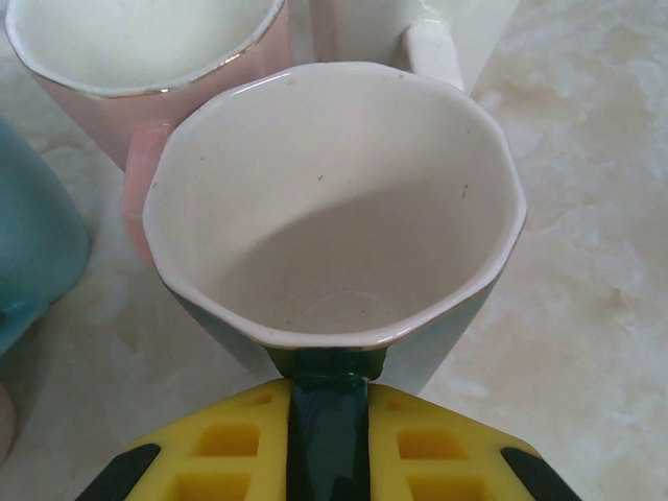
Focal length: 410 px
Input: Camera distance of the upright dark green mug @ (334,198)?
[A] 13.7 cm
[B] 8.0 cm
[C] 39.9 cm
[D] 23.4 cm
Output: A
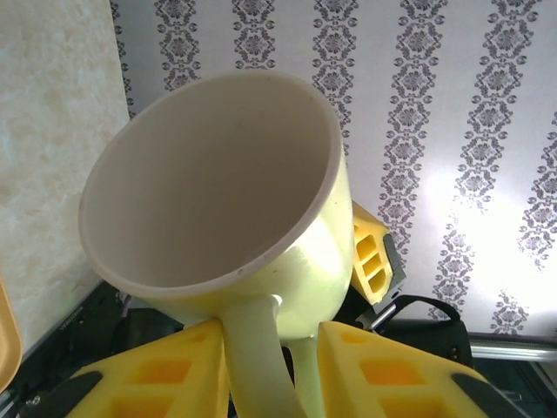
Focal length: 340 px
Input: Camera distance of the mug @ (218,192)?
[A] 9.7 cm
[B] 14.4 cm
Output: B
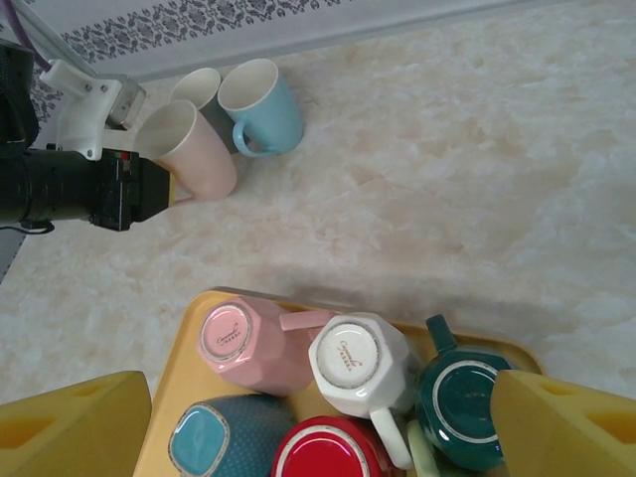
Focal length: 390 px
Input: Camera distance of the blue mug @ (263,104)?
[A] 93.7 cm
[B] 21.8 cm
[C] 45.2 cm
Output: C
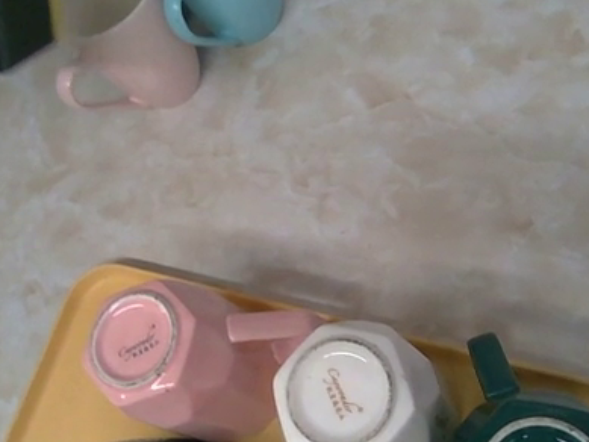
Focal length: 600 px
Input: Camera distance of the tray @ (59,407)?
[A] 74.2 cm
[B] 135.3 cm
[C] 40.7 cm
Output: C
